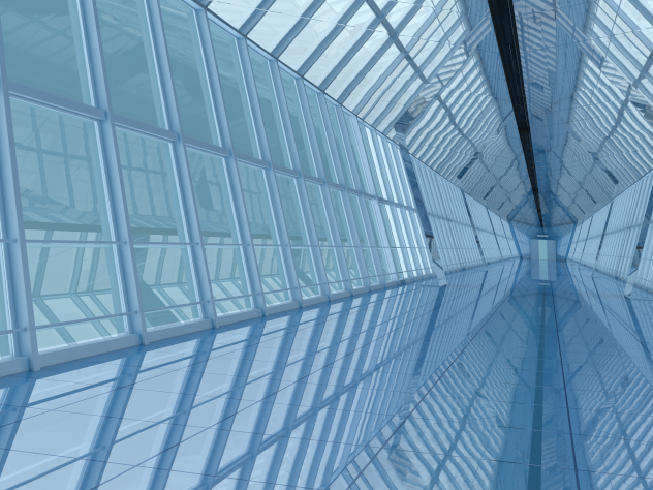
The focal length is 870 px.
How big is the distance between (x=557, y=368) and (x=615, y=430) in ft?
9.68

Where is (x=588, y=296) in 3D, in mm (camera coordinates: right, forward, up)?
(6692, 24076, -1173)

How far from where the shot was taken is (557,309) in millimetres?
17985

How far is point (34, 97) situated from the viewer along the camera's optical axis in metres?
7.95

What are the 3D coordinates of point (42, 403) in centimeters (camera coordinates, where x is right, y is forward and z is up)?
(-178, 599, -94)

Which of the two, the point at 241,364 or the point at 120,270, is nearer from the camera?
the point at 241,364

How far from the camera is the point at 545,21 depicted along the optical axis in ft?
32.9

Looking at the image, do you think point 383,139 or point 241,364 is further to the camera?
point 383,139

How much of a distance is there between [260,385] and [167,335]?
9.51 ft

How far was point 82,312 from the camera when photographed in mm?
35497

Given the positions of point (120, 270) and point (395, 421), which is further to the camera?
point (120, 270)

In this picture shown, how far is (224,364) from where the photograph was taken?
26.8 feet

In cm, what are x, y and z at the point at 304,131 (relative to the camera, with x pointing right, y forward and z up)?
(-83, 3345, 415)

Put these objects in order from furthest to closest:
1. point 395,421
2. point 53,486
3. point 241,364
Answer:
point 241,364 → point 395,421 → point 53,486

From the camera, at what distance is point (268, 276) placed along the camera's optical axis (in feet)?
95.6

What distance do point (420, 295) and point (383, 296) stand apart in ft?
4.55

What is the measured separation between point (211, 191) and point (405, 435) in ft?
84.0

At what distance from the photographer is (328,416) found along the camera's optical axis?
20.2ft

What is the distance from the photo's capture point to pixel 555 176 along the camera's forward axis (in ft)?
110

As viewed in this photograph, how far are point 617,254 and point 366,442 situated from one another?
39025 mm

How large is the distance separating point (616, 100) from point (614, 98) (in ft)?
1.04

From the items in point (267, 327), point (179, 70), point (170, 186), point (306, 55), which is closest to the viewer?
point (267, 327)

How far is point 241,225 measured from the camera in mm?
13181
